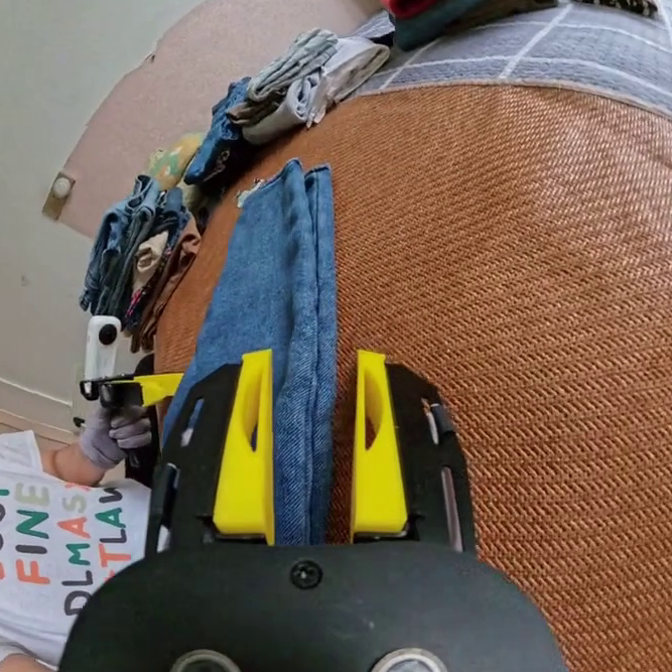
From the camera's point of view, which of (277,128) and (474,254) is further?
(277,128)

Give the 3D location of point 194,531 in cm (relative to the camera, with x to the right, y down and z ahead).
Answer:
(-3.4, 4.6, 5.2)

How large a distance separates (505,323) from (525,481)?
9.1cm

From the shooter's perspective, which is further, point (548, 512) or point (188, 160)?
point (188, 160)

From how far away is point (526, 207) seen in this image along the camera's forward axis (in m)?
0.17

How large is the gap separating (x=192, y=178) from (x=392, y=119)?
642mm

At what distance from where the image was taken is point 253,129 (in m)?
0.56

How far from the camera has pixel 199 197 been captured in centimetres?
78.0

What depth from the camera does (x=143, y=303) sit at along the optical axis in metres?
0.67

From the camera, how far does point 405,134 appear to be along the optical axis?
28.8cm

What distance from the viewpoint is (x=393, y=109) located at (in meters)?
0.33

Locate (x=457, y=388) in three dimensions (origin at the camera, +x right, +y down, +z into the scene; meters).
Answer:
(0.075, 0.031, 0.162)

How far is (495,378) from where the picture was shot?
0.15m

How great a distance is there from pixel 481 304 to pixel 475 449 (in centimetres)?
9.0

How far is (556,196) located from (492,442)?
0.18m

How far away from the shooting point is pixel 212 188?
0.75 meters

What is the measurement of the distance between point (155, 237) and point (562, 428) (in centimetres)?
78.3

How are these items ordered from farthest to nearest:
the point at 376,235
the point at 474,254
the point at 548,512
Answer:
the point at 376,235
the point at 474,254
the point at 548,512

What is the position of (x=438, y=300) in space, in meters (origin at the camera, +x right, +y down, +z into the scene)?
(0.072, -0.025, 0.191)

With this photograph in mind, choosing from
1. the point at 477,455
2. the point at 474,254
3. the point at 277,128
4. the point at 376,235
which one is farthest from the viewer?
the point at 277,128

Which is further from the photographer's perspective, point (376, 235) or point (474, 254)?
point (376, 235)

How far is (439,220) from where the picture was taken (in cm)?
21.7

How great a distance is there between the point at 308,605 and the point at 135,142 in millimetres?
1520
